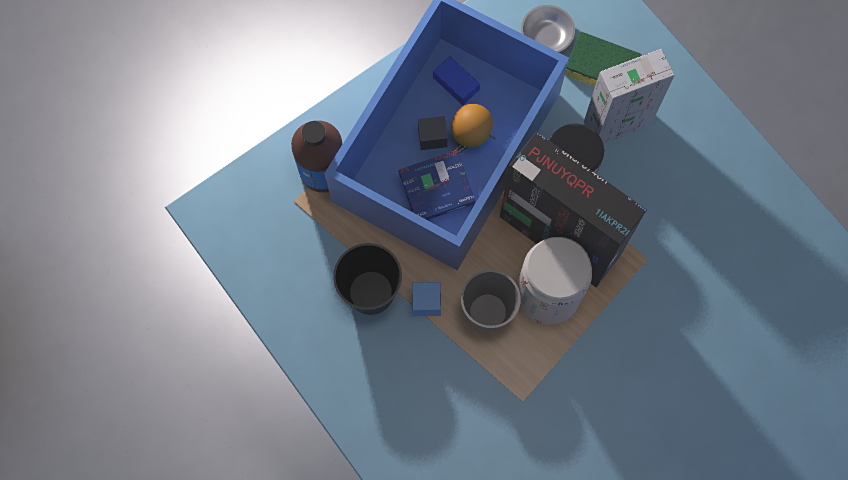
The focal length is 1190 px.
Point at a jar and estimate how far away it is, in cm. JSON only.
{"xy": [554, 280], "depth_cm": 147.4}
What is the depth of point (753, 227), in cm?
164.1
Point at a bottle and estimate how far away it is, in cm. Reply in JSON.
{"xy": [315, 152], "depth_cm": 154.4}
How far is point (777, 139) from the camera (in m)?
2.593
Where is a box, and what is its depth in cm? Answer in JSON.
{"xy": [568, 204], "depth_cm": 142.7}
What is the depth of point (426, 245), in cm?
159.1
